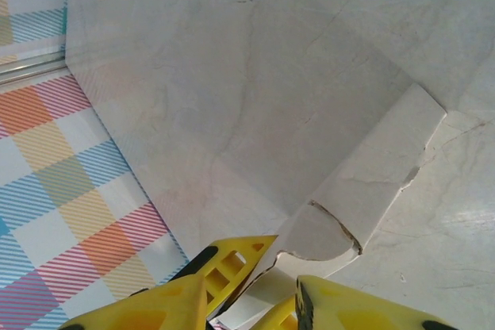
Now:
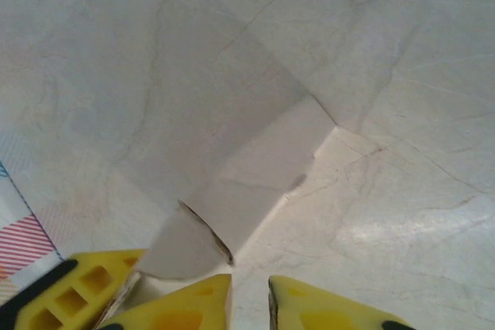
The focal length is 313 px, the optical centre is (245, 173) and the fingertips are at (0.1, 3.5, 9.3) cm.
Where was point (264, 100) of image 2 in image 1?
[355, 85]
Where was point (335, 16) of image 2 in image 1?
out of view
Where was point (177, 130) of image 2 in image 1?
[271, 121]
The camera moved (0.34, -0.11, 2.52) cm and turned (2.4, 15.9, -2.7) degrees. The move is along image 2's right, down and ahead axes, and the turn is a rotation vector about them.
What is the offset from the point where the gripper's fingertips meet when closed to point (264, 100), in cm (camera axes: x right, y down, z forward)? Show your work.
Match in image 1: (355, 85)
Lens distortion: small
With the camera's turn undone = (355, 85) rotated by (-2.4, -15.9, 2.7) degrees = (267, 106)
Parallax in y = 106 - 100 = 6 px, too small to triangulate
Depth ≈ 21.7 cm
Right of the camera = (x - centre x) × depth / focal length = (264 - 245) × 21.7 / 313 = 1.3 cm
Down from the camera = (y - centre y) × depth / focal length = (100 - 173) × 21.7 / 313 = -5.1 cm
From the fingertips = (right, down, depth) - fingertips = (1.3, -5.1, 21.7) - (0.1, 3.5, 9.3) = (1.2, -8.6, 12.4) cm
Between the fingers? no
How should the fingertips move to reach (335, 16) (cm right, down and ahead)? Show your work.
Match in image 1: out of view, so can't triangulate
Depth ≈ 17.1 cm
Right of the camera = (x - centre x) × depth / focal length = (335 - 245) × 17.1 / 313 = 4.9 cm
Down from the camera = (y - centre y) × depth / focal length = (16 - 173) × 17.1 / 313 = -8.6 cm
From the fingertips = (right, down, depth) - fingertips = (4.9, -8.6, 17.1) - (0.1, 3.5, 9.3) = (4.8, -12.1, 7.8) cm
Between the fingers? no
